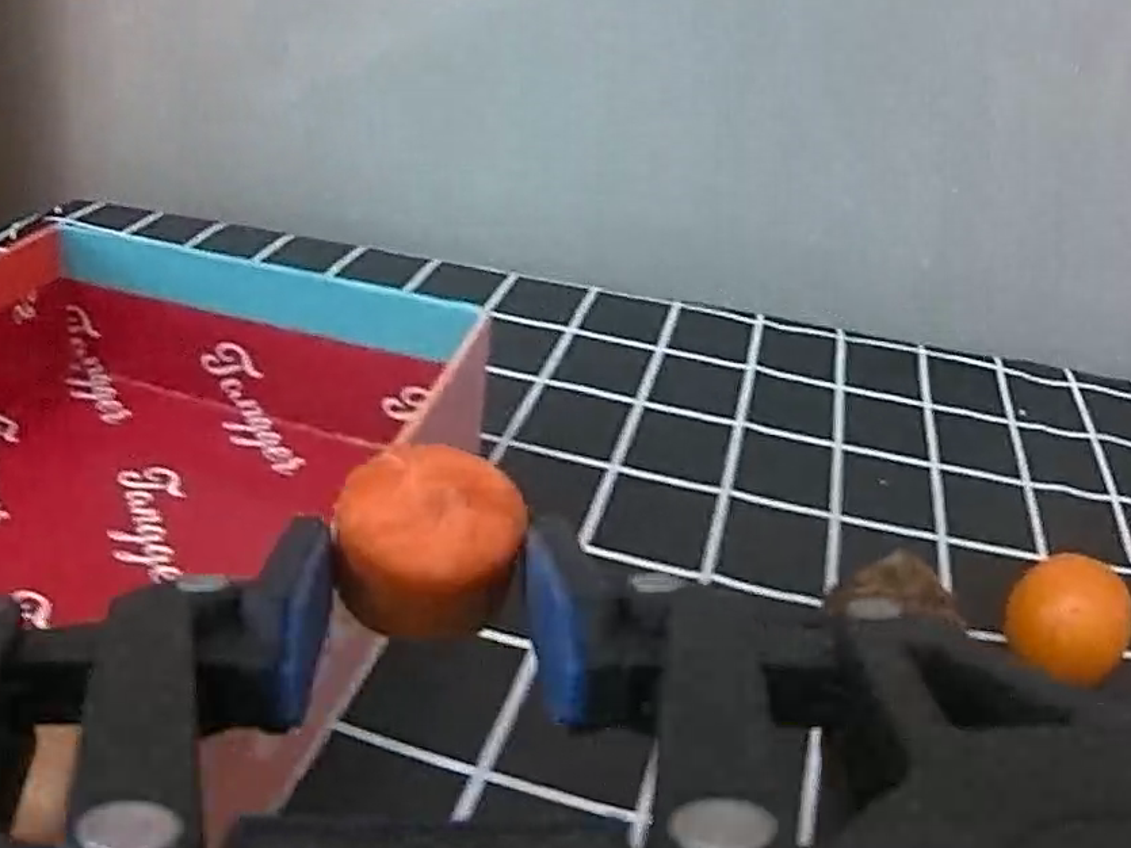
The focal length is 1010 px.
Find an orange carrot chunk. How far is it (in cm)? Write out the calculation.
Pixel: (430, 556)
Edge pixels: (424, 639), (432, 444)
Apparent size = √((432 - 424)² + (639 - 444)²) = 195 px
Actual size ≈ 2.4 cm
Depth = focal length × actual size / apparent size = 1010 × 2.4 / 195 = 12.4 cm
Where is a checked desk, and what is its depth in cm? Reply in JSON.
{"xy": [860, 412], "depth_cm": 38.1}
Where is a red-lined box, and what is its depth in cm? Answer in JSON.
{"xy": [23, 317], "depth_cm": 34.8}
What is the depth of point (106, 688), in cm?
7.3
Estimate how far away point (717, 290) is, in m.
0.500
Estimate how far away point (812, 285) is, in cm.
48.1
